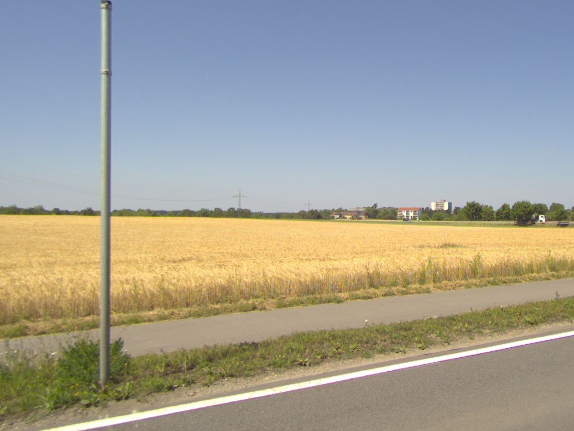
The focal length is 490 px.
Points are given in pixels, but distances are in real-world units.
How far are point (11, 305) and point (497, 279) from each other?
42.6 feet

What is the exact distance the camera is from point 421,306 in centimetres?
1034

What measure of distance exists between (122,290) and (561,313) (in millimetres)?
8768

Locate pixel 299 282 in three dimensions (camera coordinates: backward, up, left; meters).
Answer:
(-13.26, -1.71, -0.37)

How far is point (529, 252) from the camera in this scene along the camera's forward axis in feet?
59.6

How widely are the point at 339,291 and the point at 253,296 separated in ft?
7.31

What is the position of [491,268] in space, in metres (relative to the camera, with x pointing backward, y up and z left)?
(-16.71, -1.81, -7.20)

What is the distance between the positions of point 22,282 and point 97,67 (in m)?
7.91

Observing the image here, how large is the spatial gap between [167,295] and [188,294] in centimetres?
48

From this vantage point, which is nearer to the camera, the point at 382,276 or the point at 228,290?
the point at 228,290

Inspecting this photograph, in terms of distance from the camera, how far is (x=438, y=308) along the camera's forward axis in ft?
33.6

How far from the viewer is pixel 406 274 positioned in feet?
49.3

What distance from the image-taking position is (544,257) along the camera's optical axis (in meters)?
18.0

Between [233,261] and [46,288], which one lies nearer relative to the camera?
[46,288]

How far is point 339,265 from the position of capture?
45.8 ft

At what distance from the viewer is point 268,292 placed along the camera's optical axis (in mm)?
12539

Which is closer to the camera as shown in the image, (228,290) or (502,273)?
(228,290)

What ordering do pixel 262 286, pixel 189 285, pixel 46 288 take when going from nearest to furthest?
pixel 46 288
pixel 189 285
pixel 262 286

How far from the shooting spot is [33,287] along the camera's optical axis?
34.8 feet

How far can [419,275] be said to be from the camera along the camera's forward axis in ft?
49.3

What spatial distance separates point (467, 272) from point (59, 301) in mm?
12049

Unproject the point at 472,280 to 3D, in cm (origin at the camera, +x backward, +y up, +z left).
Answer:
(-1466, -192, -569)

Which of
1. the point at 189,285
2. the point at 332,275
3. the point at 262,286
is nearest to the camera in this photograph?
the point at 189,285
